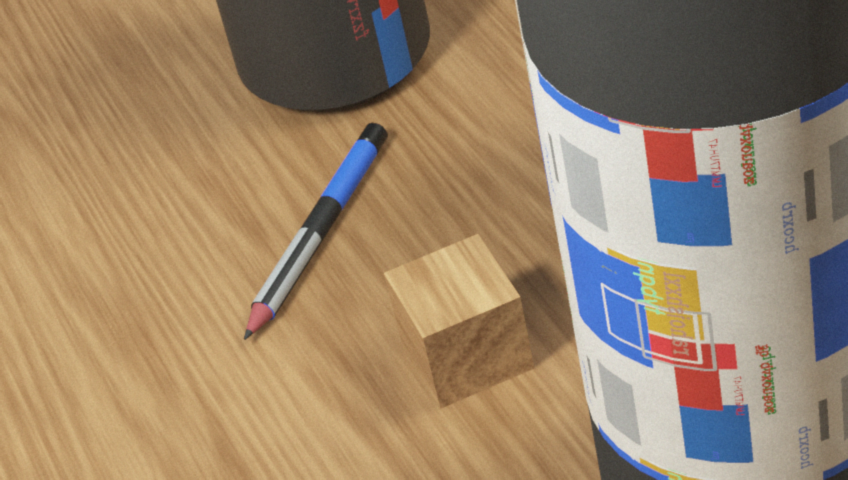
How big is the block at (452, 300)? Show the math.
True size ≈ 3.9 cm
Edges: (432, 253), (489, 387)
Apparent size = √((489 − 432)² + (387 − 253)²) = 146 px
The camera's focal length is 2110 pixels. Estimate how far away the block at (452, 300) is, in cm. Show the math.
Distance = focal length × true size / apparent size = 2110 × 3.9 / 146 = 56.4 cm
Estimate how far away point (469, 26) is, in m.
0.68
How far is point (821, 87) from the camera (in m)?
0.40
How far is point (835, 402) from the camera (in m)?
0.46
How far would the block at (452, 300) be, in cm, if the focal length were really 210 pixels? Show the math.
Distance = focal length × true size / apparent size = 210 × 3.9 / 146 = 5.6 cm
